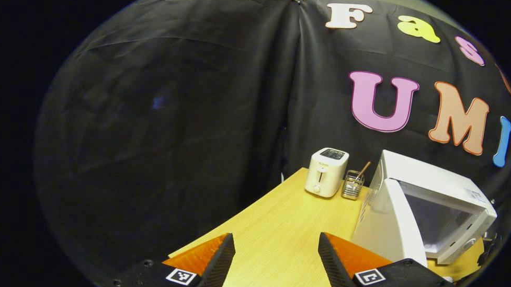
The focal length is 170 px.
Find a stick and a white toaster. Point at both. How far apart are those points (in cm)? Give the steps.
Stick: pixel (365, 168), depth ~ 64.1 cm
White toaster: pixel (327, 172), depth ~ 57.1 cm
Difference in the image plane ~ 19.7 cm
Depth difference = 64.1 - 57.1 = 7.0 cm
Total distance = sqrt(difference in the image plane**2 + depth difference**2) = sqrt(19.7**2 + 7.0**2) = 20.9 cm
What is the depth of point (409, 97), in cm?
49.4
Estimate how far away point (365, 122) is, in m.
0.68
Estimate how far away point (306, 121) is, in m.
0.83
